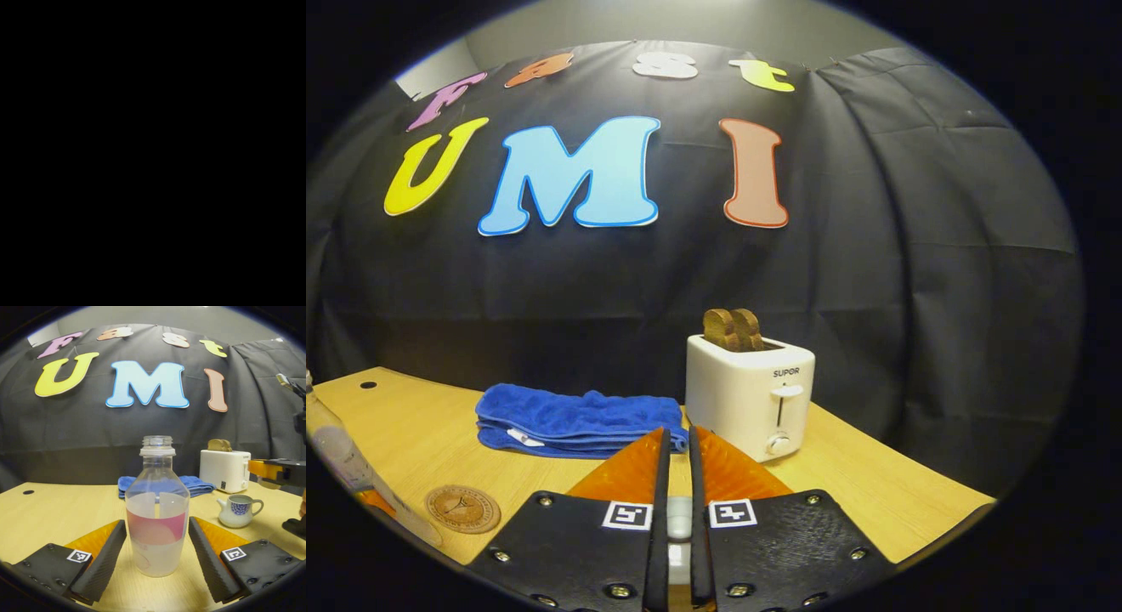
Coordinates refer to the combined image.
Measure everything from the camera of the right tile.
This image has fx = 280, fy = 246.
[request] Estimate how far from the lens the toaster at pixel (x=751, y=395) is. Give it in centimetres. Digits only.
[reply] 27.7
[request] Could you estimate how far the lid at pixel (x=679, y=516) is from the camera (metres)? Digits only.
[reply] 0.063
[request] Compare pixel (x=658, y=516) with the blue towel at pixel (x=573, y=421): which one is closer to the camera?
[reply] pixel (x=658, y=516)
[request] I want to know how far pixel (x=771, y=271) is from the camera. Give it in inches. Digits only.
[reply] 21.7
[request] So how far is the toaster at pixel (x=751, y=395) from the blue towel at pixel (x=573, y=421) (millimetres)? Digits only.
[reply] 256
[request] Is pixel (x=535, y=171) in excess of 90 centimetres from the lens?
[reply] No.
